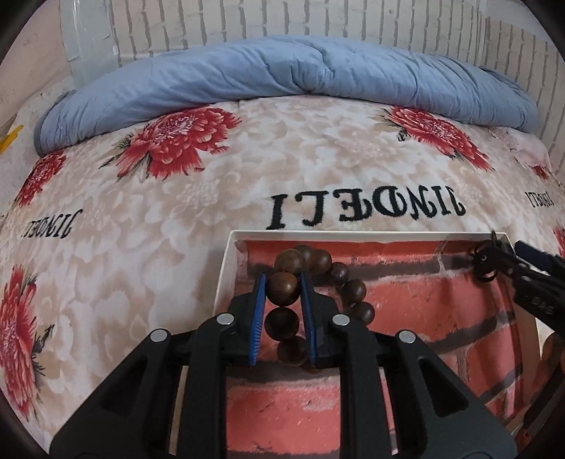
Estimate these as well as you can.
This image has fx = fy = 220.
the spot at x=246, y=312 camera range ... 8.0 cm
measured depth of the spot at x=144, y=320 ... 14.8 cm
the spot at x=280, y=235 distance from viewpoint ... 17.4 cm
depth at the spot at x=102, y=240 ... 20.3 cm
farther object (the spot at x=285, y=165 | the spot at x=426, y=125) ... the spot at x=426, y=125
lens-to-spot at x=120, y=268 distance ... 18.0 cm
